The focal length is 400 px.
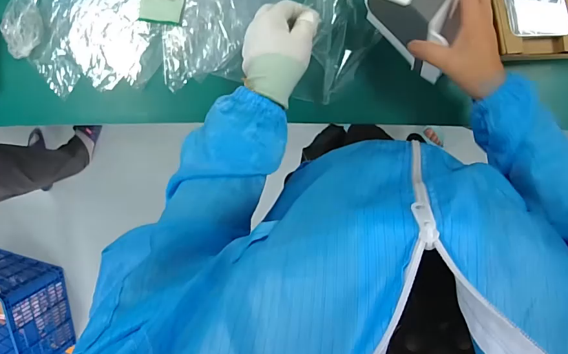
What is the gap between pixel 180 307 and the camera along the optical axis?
0.219m

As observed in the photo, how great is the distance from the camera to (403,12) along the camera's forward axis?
357mm

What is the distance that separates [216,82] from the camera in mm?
546

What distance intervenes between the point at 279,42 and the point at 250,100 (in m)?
0.067

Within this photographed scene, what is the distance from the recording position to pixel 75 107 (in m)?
0.617

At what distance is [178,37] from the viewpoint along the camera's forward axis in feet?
1.772

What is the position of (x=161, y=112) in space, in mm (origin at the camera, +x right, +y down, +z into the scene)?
(-187, -100, 582)

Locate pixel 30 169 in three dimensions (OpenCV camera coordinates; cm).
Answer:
(-86.3, -1.6, 116.8)

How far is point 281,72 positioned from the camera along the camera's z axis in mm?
391

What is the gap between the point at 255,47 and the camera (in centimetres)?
39.0

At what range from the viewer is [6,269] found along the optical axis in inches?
65.51

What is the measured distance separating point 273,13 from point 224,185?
0.611 ft

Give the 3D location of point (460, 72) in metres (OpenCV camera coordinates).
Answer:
(0.175, -0.095, 0.349)

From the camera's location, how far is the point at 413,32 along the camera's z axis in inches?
14.49
